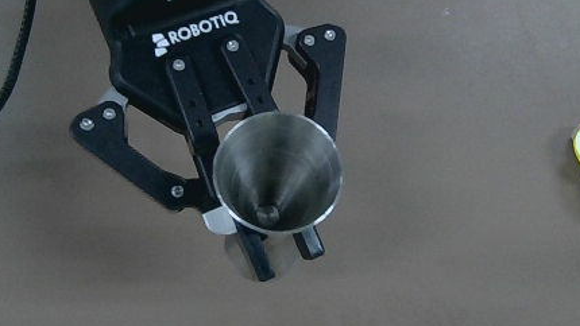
Planning a pinch grasp on the steel jigger cup at (275, 173): how wide is it?
a) 7.5 cm b) 4.8 cm
b
